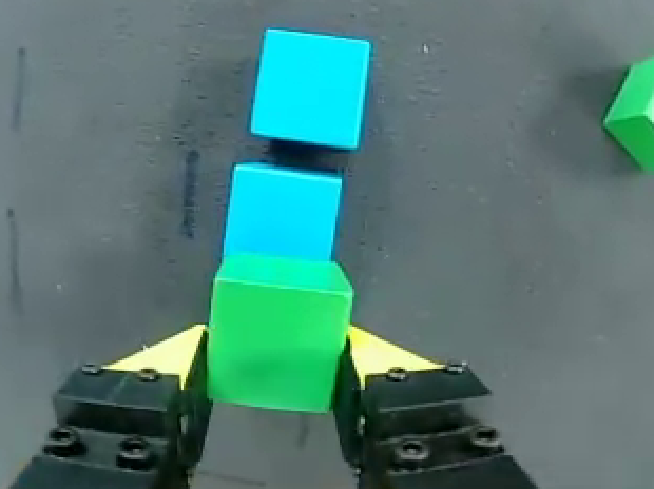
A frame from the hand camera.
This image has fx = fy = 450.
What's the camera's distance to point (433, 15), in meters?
Approx. 0.136 meters.
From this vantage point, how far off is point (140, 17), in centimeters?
Approx. 13.9 centimeters.
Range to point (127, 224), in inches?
Approx. 6.0 inches.
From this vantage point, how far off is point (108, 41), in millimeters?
Approx. 141 millimeters.
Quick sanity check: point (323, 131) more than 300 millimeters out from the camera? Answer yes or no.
No.
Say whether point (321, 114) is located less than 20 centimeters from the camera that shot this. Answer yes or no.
Yes.
